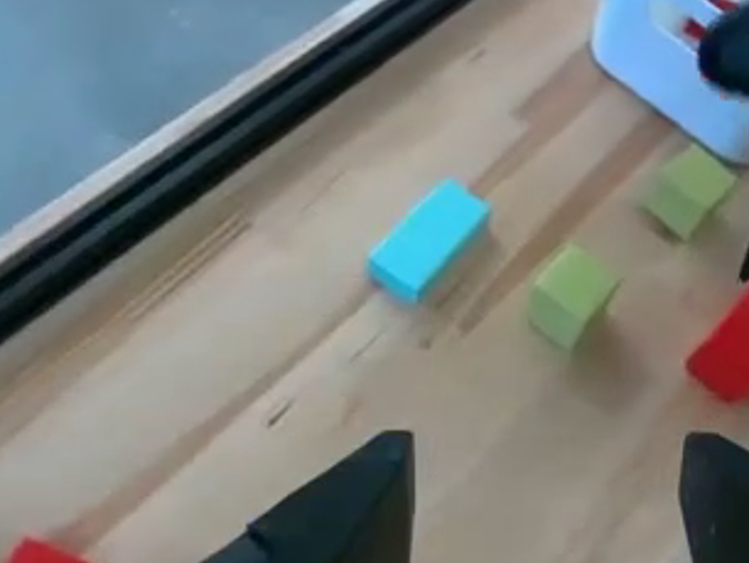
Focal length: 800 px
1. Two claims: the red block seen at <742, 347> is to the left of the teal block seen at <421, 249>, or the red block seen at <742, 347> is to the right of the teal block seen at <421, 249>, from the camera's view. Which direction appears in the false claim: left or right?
left
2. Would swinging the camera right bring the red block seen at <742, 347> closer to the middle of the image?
yes
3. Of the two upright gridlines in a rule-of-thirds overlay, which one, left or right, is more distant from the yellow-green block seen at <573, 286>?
left
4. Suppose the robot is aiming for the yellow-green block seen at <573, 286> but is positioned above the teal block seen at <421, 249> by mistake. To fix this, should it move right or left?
right
